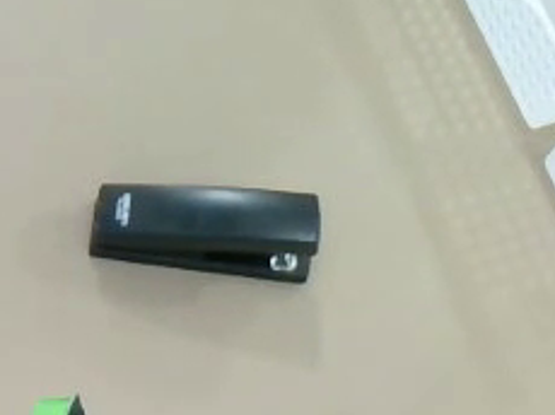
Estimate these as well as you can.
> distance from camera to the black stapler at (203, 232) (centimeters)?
42.7 centimeters.
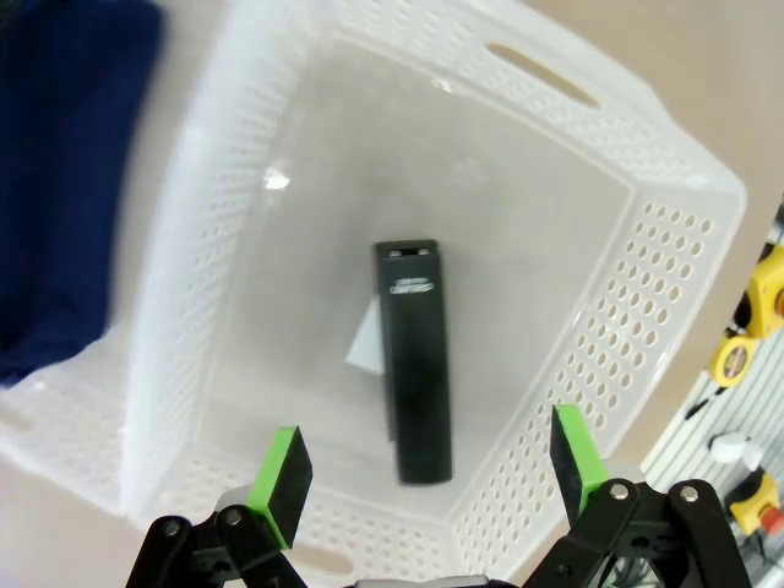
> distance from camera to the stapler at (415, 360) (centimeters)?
19.8 centimeters.
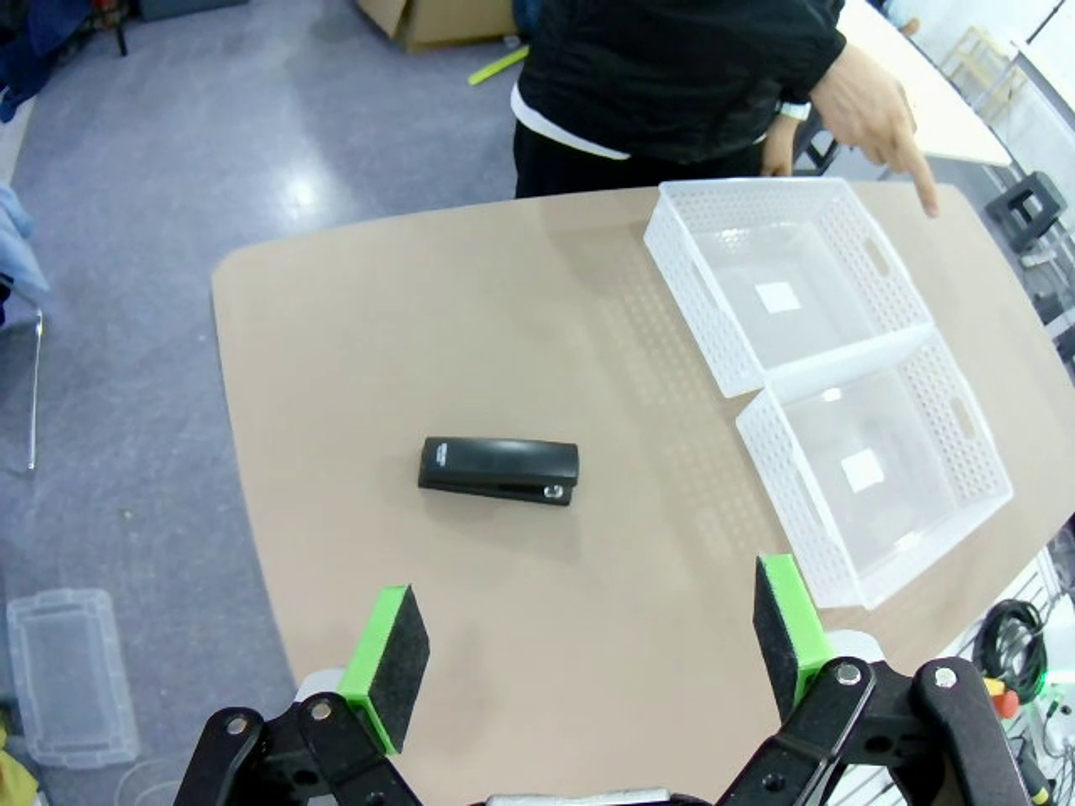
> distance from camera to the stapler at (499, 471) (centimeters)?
42.7 centimeters.
